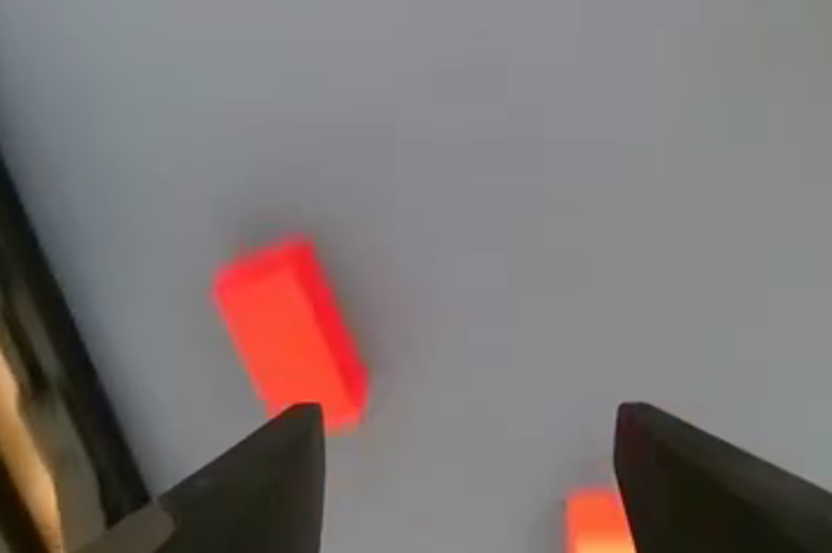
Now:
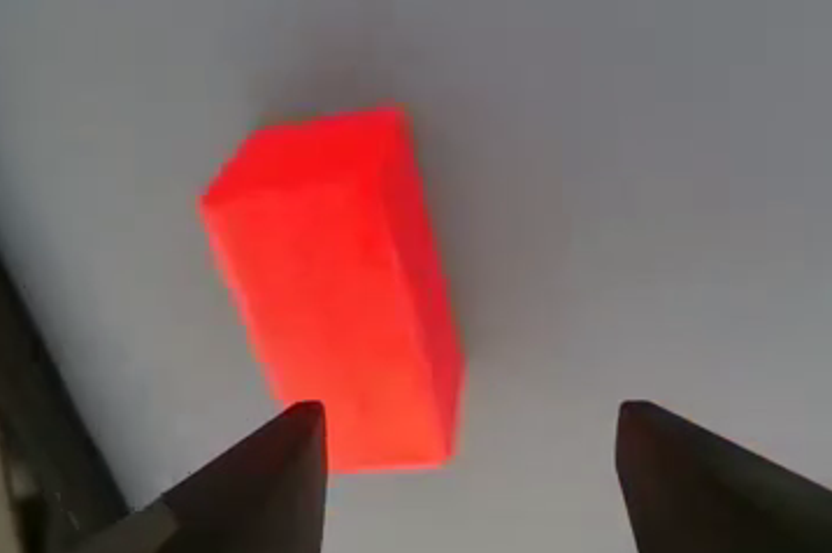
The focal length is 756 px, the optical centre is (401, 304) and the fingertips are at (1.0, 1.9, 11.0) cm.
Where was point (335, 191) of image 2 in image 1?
[281, 278]
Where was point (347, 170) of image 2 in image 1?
[285, 269]
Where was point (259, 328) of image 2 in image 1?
[248, 362]
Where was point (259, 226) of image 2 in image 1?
[245, 300]
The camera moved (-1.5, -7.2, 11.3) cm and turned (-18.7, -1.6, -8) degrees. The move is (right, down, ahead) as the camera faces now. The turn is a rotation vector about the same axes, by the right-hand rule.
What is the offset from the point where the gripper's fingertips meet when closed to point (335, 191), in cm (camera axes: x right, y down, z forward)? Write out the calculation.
Same point in image 1: (281, 278)
Lens distortion: small
Without the rotation = (281, 278) rotated by (18.7, 1.6, 8) degrees = (318, 4)
Shift in y = 4 - 191 = -187 px
Pixels from centre = 4 - 304 = -300 px
Depth = (focal length * move down - pixels from centre * move ahead) / shift = (756 * (-7.2) - (-300) * 11.3) / (-187) = (-5443.2 - (-3390)) / (-187) = -2053.2 / (-187) = 11.0 cm
Right of the camera = (x - centre x) * depth / focal length = (335 - 401) * 11.0 / 756 = -1.0 cm
Down from the camera = (y - centre y) * depth / focal length = (191 - 304) * 11.0 / 756 = -1.6 cm
Offset = (right, down, depth) - fingertips = (-1.0, -1.6, 11.0) - (1.0, 1.9, 11.0) = (-2.0, -3.5, 0.0) cm
If I closed now, would that point be between the fingertips? no
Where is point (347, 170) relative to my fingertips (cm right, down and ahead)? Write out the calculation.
Same point in image 1: (285, 269)
Lens distortion: small
Without the rotation = (285, 269) rotated by (18.7, 1.6, 8) degrees = (323, -6)
Shift in y = -6 - 170 = -176 px
Pixels from centre = -6 - 304 = -310 px
Depth = (focal length * move down - pixels from centre * move ahead) / shift = (756 * (-7.2) - (-310) * 11.3) / (-176) = (-5443.2 - (-3503)) / (-176) = -1940.2 / (-176) = 11.0 cm
Right of the camera = (x - centre x) * depth / focal length = (347 - 401) * 11.0 / 756 = -0.8 cm
Down from the camera = (y - centre y) * depth / focal length = (170 - 304) * 11.0 / 756 = -1.9 cm
Offset = (right, down, depth) - fingertips = (-0.8, -1.9, 11.0) - (1.0, 1.9, 11.0) = (-1.8, -3.8, 0.0) cm
If I closed now, would that point be between the fingertips? no
